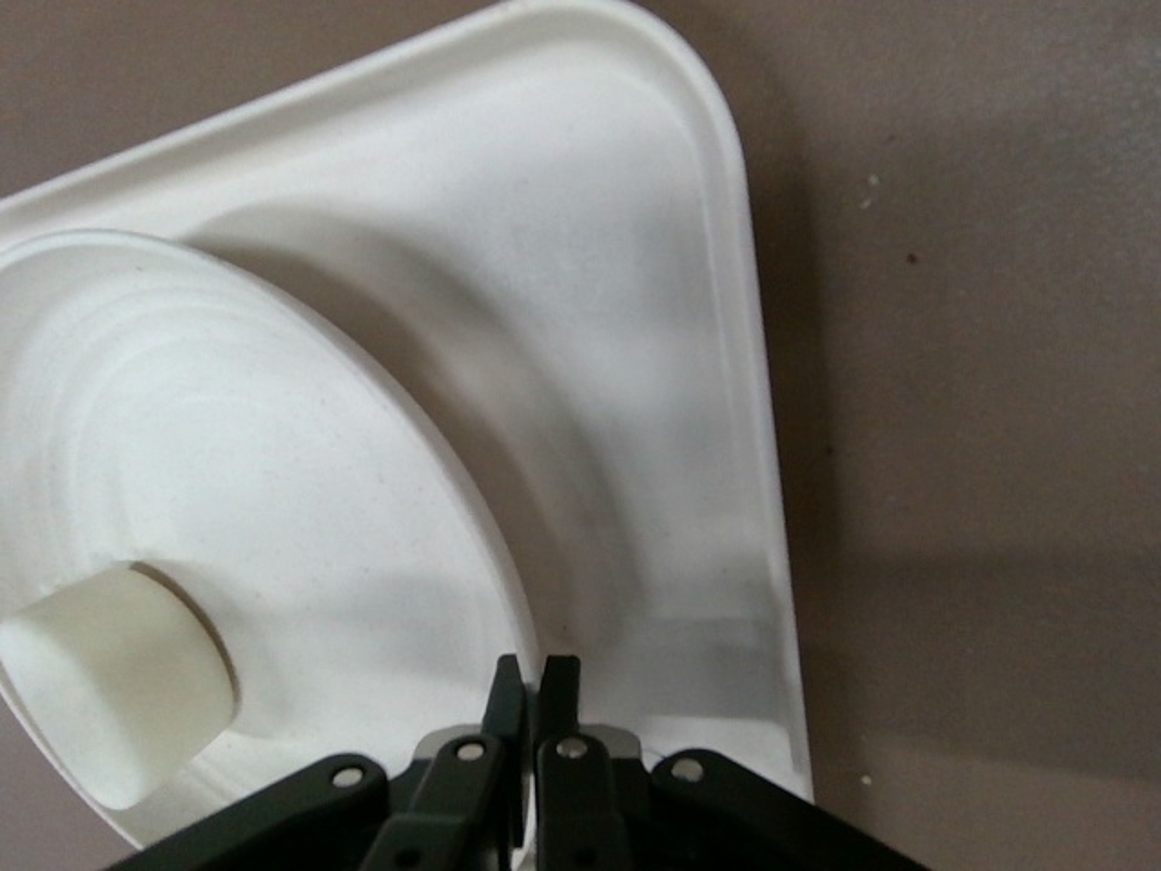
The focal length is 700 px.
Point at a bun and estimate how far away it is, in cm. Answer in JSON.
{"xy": [109, 675], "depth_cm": 18.8}
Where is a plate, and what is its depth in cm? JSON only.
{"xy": [236, 492], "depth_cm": 19.2}
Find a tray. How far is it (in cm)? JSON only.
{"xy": [617, 325], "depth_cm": 13.9}
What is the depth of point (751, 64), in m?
0.12
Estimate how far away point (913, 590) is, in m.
0.13
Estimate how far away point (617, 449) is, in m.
0.15
